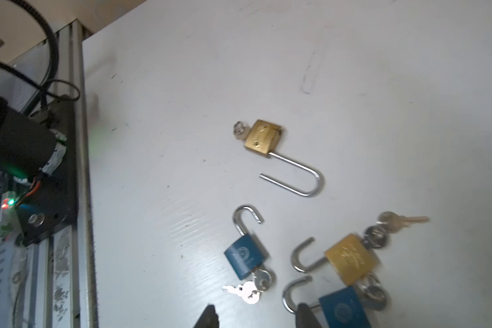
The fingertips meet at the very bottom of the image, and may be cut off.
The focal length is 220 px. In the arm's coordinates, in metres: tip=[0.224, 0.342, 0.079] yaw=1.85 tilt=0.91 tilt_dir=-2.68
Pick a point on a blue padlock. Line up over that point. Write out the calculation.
Blue padlock: at (244, 255)
Going straight down, the gripper lands at: (278, 308)
Offset right in the image: about -0.023 m
Offset up in the image: about 0.035 m
Image right, in the arm's axes = (cos(yaw), sin(yaw)) = (cos(1.85), sin(1.85)) = (-0.276, 0.961)
Image up, in the arm's axes = (-sin(yaw), cos(yaw)) = (-0.961, -0.276)
Move = offset right * image right + offset up * image up = -0.023 * (-0.276, 0.961) + 0.035 * (-0.961, -0.276) = (-0.027, -0.032) m
New position = tip + move = (0.224, 0.342) + (-0.027, -0.032) = (0.197, 0.310) m
Distance to move = sqrt((-0.027)^2 + (-0.032)^2) = 0.042 m
Lined up to begin with (within 0.02 m)? 0.042 >= 0.02, so no
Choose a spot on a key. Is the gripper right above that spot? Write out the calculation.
Key: at (391, 222)
Going straight down, the gripper lands at: (278, 308)
Offset right in the image: about 0.085 m
Offset up in the image: about 0.053 m
Image right, in the arm's axes = (cos(yaw), sin(yaw)) = (cos(1.85), sin(1.85)) = (-0.276, 0.961)
Image up, in the arm's axes = (-sin(yaw), cos(yaw)) = (-0.961, -0.276)
Move = offset right * image right + offset up * image up = 0.085 * (-0.276, 0.961) + 0.053 * (-0.961, -0.276) = (-0.074, 0.067) m
New position = tip + move = (0.224, 0.342) + (-0.074, 0.067) = (0.150, 0.409) m
Distance to move = sqrt((-0.074)^2 + 0.067^2) = 0.100 m
Lined up (within 0.02 m)? 0.100 >= 0.02, so no
